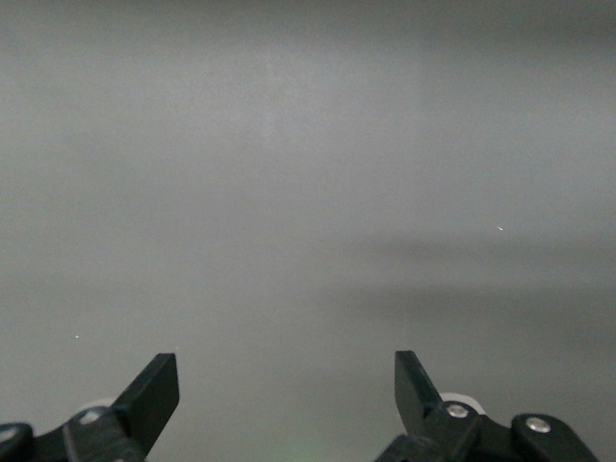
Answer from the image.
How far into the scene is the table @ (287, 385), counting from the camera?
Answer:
62.6 cm
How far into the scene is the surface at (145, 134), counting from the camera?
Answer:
56.1 cm
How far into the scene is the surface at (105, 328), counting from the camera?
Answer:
64.3 cm
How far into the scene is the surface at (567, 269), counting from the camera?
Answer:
53.2 cm
